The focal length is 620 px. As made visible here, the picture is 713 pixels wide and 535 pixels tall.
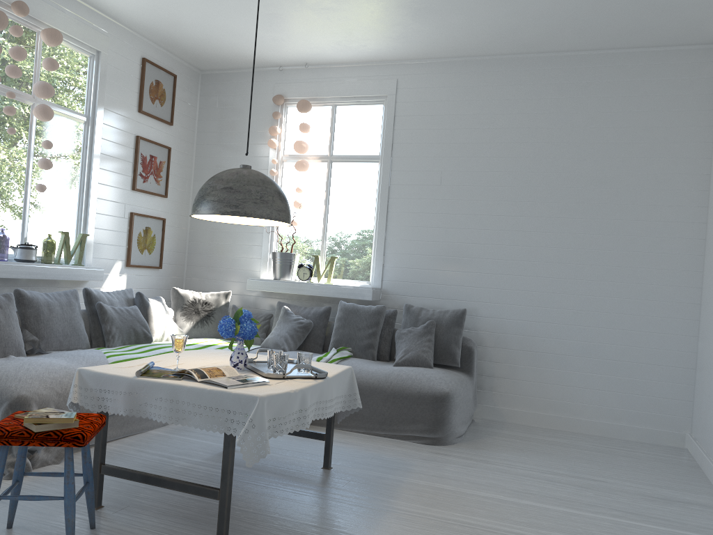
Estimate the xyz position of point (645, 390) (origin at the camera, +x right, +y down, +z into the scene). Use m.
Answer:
(2.69, 1.04, 5.76)

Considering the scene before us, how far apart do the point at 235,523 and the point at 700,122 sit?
5.26 meters

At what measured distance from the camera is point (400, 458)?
4577 millimetres

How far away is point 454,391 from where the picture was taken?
514 cm

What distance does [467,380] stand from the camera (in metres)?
5.80

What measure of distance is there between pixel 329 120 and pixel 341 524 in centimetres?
486

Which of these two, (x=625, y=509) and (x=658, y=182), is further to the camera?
(x=658, y=182)

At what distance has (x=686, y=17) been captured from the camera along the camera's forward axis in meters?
5.14

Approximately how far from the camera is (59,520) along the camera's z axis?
9.99 feet

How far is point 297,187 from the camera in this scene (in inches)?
280

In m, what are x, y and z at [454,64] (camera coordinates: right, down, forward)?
(1.02, -2.24, 6.46)

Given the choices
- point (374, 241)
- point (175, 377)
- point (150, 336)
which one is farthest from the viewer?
point (374, 241)

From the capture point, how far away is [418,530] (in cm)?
326

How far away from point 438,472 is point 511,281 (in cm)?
252

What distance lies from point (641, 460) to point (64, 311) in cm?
490

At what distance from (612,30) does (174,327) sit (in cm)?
501

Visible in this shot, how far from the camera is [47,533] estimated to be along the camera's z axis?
288 cm

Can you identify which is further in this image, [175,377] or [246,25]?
[246,25]

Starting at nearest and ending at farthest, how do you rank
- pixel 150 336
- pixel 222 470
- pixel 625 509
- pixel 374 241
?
pixel 222 470 → pixel 625 509 → pixel 150 336 → pixel 374 241

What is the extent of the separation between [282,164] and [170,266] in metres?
1.78

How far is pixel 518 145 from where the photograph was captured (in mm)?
6212

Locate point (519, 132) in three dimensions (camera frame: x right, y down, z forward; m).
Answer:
(1.64, -1.47, 6.21)

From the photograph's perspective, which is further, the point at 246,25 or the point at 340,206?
the point at 340,206
